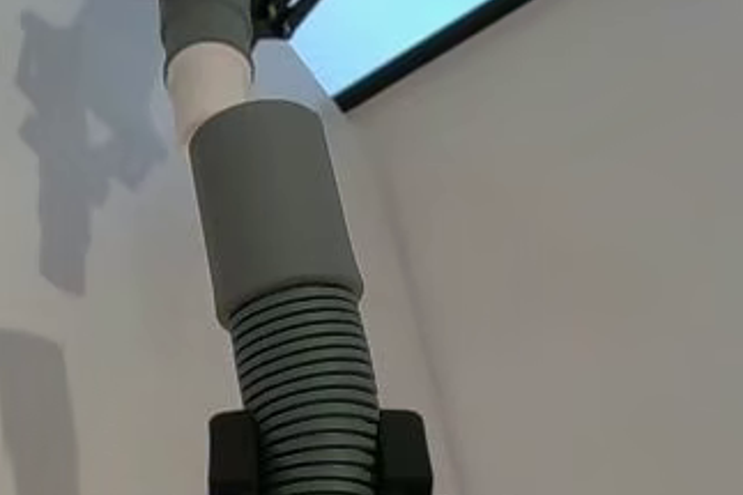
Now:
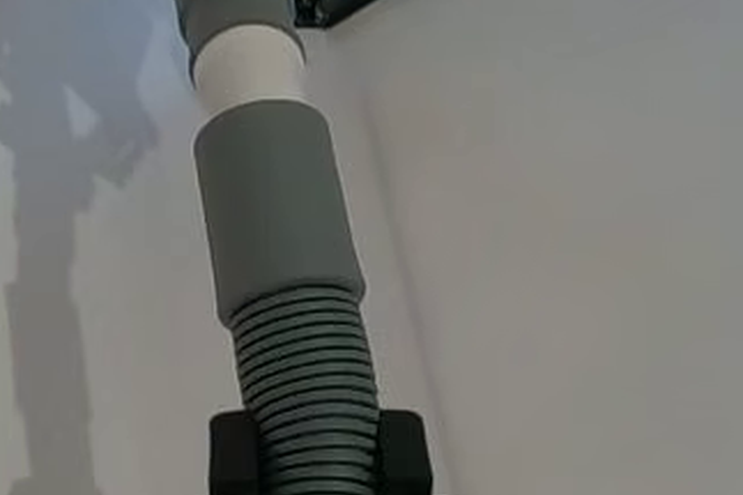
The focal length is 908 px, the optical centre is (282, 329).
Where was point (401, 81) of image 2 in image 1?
[417, 159]
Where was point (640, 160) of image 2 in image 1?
[646, 230]
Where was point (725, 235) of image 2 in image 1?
[729, 301]
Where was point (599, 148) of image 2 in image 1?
[606, 220]
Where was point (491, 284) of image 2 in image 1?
[507, 351]
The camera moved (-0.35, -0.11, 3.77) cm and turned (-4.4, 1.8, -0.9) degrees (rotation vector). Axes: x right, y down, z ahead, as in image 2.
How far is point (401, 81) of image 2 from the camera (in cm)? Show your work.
Match in image 1: (417, 159)
Lens distortion: small
With the camera's turn undone = (417, 159) rotated by (4.4, -1.8, 0.9) degrees = (393, 88)
Disparity in x = 393 - 401 = -8 px, too small to triangulate
Estimated depth: about 98.3 cm
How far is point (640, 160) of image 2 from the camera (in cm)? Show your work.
Match in image 1: (646, 230)
Lens distortion: small
With the camera's turn undone = (646, 230) rotated by (4.4, -1.8, 0.9) degrees = (619, 166)
Disparity in x = 619 - 640 = -21 px
Pixels from centre = 619 - 282 = 337 px
Depth = (focal length * move right - pixels from centre * move ahead) / disparity = (908 * (-0.35) - 337 * 3.77) / (-21) = (-317.8 - 1270.49) / (-21) = -1588.29 / (-21) = 75.6 cm
